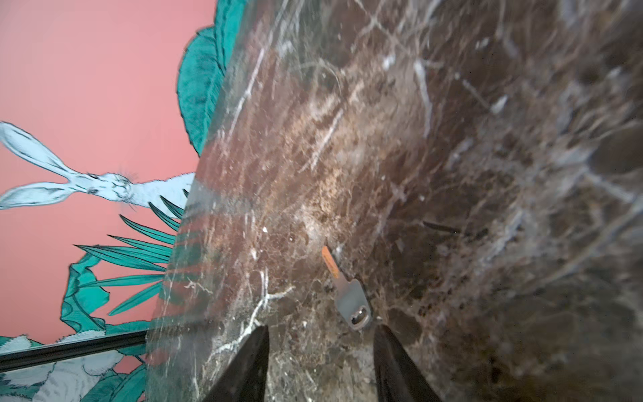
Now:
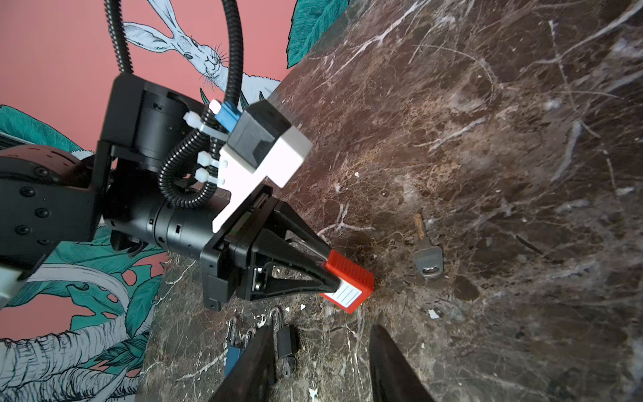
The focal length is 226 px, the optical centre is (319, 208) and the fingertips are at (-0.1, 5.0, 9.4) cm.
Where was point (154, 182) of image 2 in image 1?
out of view
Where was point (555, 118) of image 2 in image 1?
[397, 72]
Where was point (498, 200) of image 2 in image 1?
[388, 188]
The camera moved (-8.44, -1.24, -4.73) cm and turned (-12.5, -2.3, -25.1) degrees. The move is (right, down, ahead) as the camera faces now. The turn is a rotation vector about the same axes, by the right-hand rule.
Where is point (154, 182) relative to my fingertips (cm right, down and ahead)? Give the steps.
In image 1: out of view, so can't triangulate
Estimated depth ≈ 19.6 cm
Right of the camera ≈ -14.3 cm
Down from the camera ≈ -2.1 cm
Offset = (right, down, depth) − fingertips = (-14.3, -2.1, 19.6) − (-0.1, 5.0, 9.4) = (-14.2, -7.1, 10.2) cm
Between the fingers? no
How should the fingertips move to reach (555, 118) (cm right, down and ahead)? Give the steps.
In image 1: (397, 72)
Lens distortion: small
Corrected for the turn = (397, 72) rotated by (12.5, 2.3, 25.1) degrees = (492, 52)
Shift in y = 52 − 118 = -66 px
Pixels from centre = 52 − 208 = -156 px
Depth = (focal length × move down − pixels from centre × move ahead) / shift = (226 × (-1.24) − (-156) × (-4.73)) / (-66) = (-280.24 − 737.88) / (-66) = -1018.12 / (-66) = 15.4 cm
Right of the camera ≈ 16.2 cm
Down from the camera ≈ -5.8 cm
Offset = (right, down, depth) − fingertips = (16.2, -5.8, 15.4) − (-0.1, 5.0, 9.4) = (16.3, -10.8, 6.0) cm
Between the fingers? no
